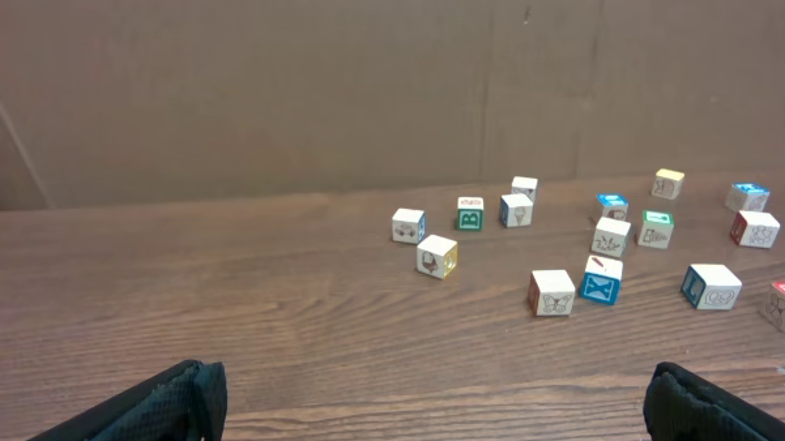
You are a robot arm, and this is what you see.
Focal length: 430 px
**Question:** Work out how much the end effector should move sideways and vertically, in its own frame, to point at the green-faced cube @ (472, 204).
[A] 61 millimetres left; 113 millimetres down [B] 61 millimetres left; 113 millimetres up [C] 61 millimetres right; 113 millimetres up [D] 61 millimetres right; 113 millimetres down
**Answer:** [D] 61 millimetres right; 113 millimetres down

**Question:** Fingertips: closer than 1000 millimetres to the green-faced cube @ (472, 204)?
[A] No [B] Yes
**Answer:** [B] Yes

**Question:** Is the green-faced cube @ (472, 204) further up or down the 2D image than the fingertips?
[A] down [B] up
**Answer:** [B] up

